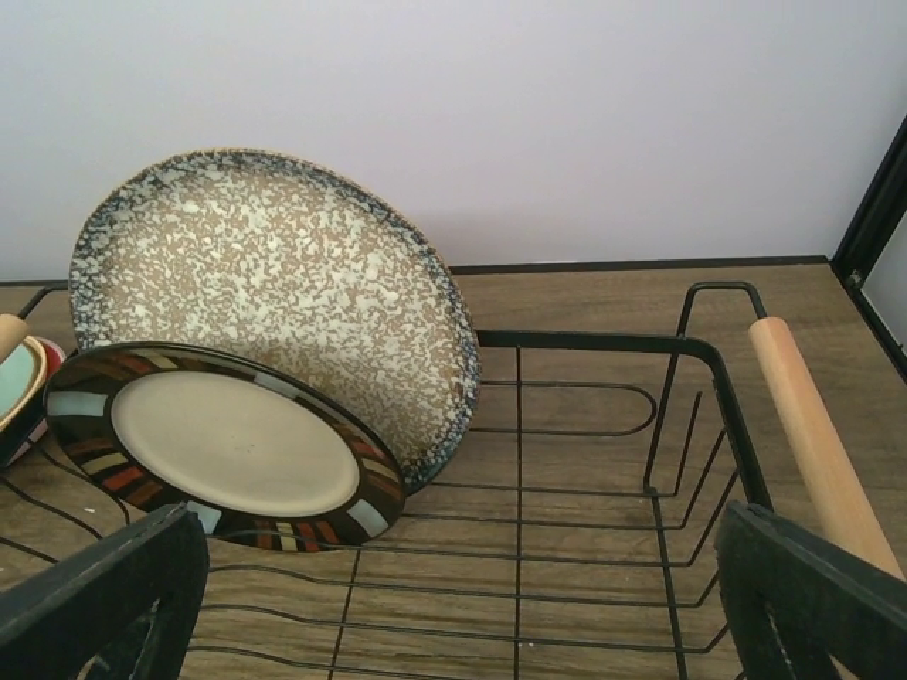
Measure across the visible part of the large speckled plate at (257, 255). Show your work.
True size ~ 24.7 cm
Edge pixels: (95, 212), (478, 379)
Size in pixels = sqrt((478 - 95)**2 + (379 - 212)**2) = 418 px
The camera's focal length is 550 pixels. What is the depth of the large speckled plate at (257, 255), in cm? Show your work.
Distance = focal length * true size / size in pixels = 550 * 24.7 / 418 = 32.5 cm
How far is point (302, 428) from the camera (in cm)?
33.4
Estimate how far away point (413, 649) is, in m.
0.368
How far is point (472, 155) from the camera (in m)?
0.566
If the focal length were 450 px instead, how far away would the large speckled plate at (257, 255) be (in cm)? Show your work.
Distance = focal length * true size / size in pixels = 450 * 24.7 / 418 = 26.6 cm
